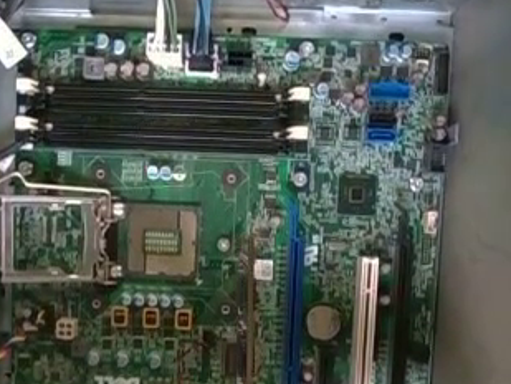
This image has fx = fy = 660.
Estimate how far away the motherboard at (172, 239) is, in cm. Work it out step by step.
Real size ≈ 24.4 cm
Opposite edges: (0, 229), (436, 255)
Apparent size = √((436 − 0)² + (255 − 229)²) = 437 px
Depth = focal length × real size / apparent size = 660 × 24.4 / 437 = 36.9 cm
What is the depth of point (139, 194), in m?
0.374
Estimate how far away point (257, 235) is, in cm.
37.3
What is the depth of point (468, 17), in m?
0.343
